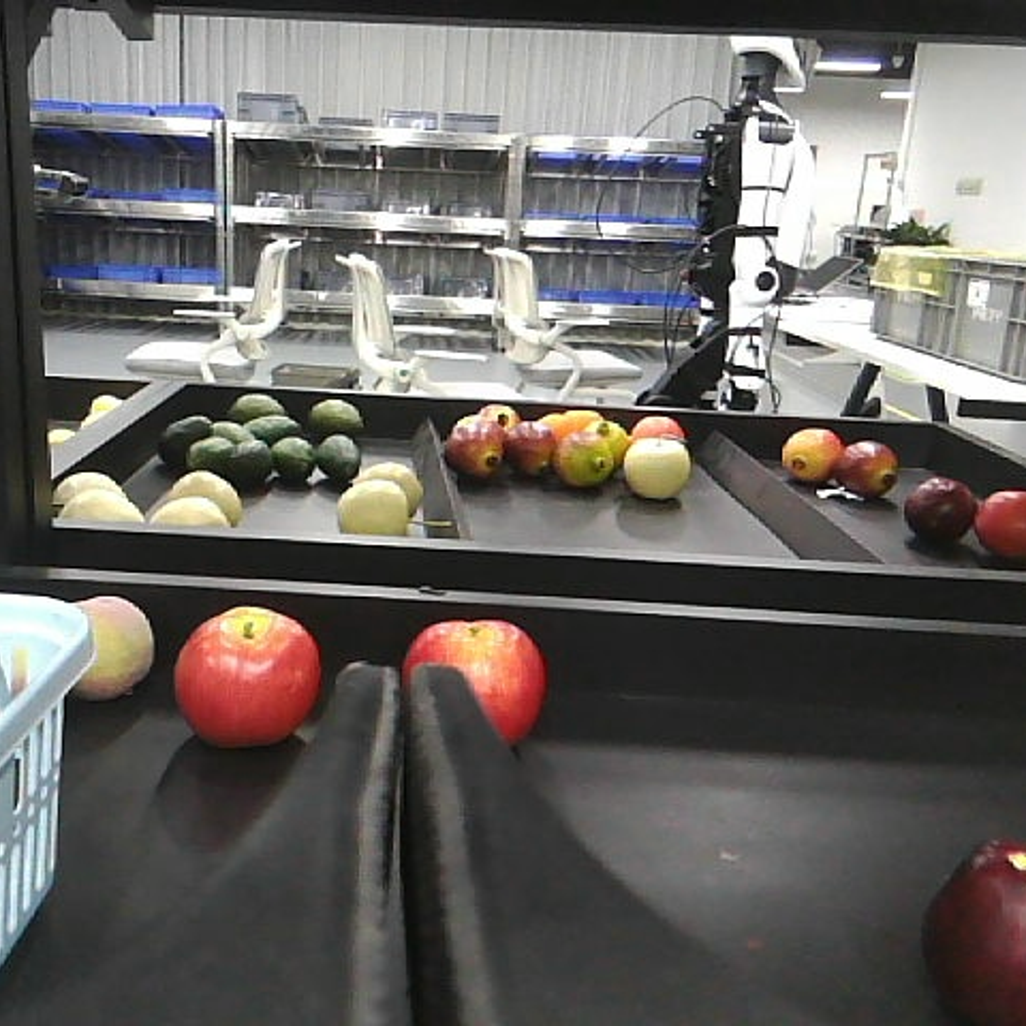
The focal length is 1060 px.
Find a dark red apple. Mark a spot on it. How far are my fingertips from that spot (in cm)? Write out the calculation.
Where the fingertips would meet: at (401, 746), depth ≈ 12.0 cm
Dark red apple: at (941, 507), depth ≈ 119.1 cm
Ahead = object depth − fingertip depth = 119.1 − 12.0 = 107.1 cm
Right of the fingertips ≈ 60.4 cm
Down from the fingertips ≈ -0.3 cm
Distance = √(ahead² + right² + down²) = √(107.1² + 60.4² + (-0.3)²) = 123.0 cm
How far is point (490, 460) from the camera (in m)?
1.370
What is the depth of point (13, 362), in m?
0.836
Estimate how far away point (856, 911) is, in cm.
57.8
